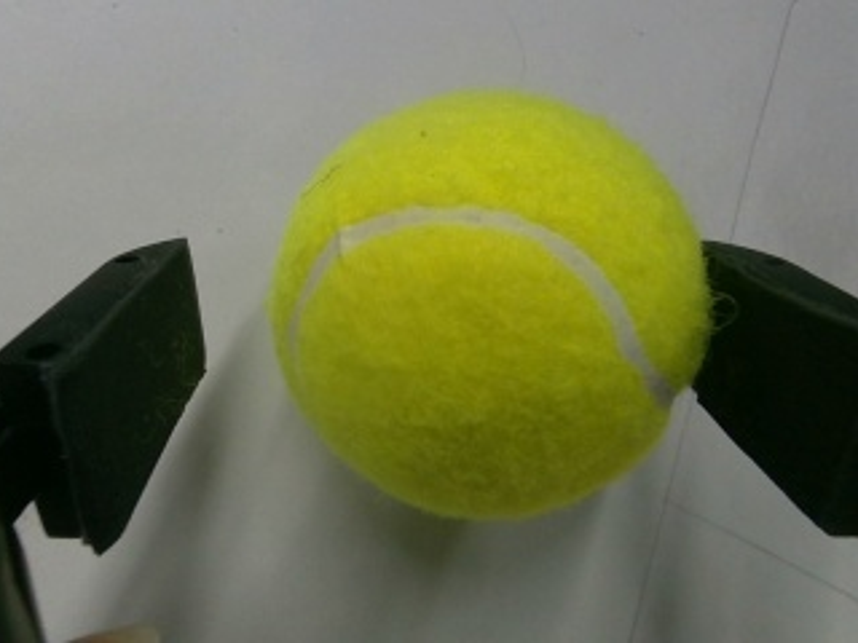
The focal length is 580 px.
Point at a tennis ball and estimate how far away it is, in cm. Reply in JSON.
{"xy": [492, 298], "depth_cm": 6.6}
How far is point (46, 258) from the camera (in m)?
0.122
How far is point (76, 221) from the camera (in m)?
0.126
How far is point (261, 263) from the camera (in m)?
0.129
